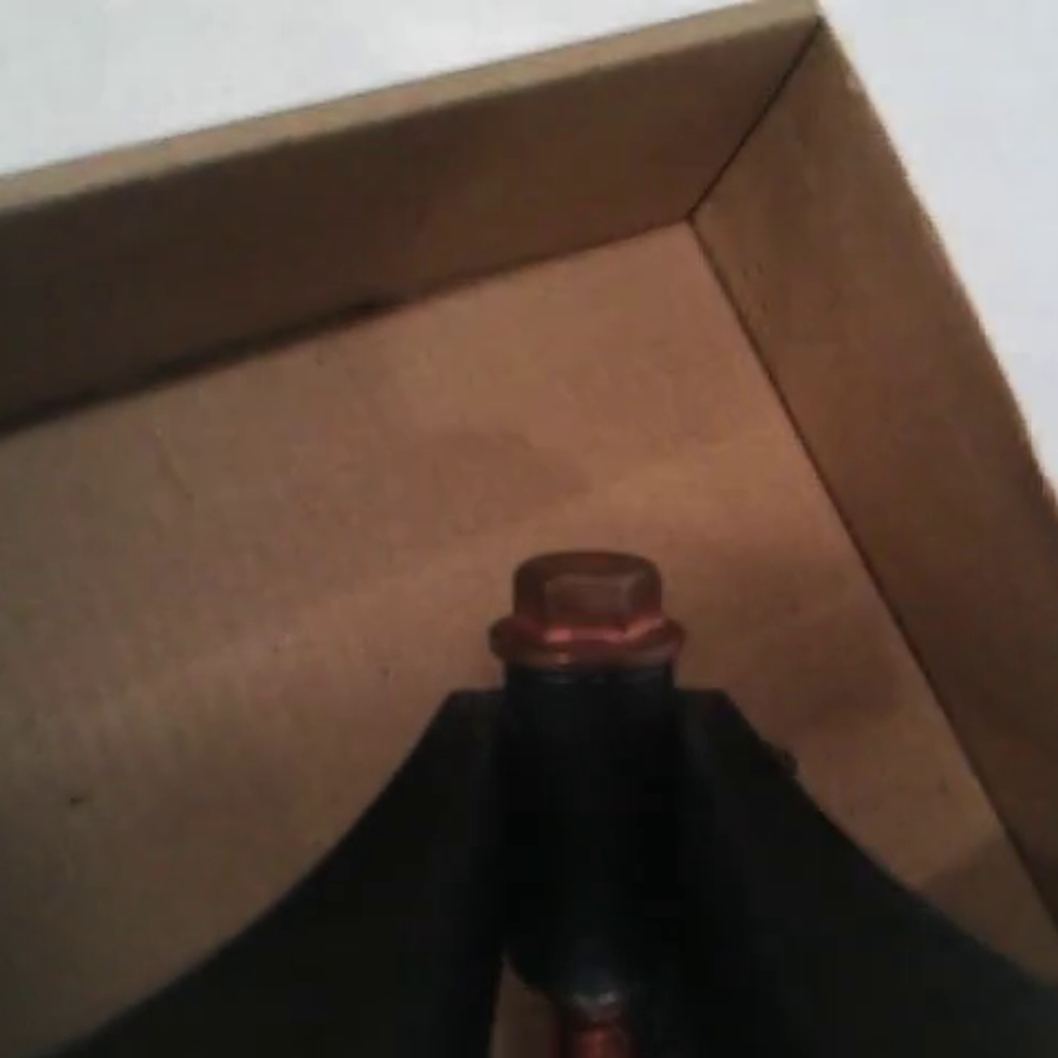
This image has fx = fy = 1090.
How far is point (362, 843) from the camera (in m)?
0.085
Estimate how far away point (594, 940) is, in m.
0.104
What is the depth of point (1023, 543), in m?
0.135
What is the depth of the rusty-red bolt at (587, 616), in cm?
11.3
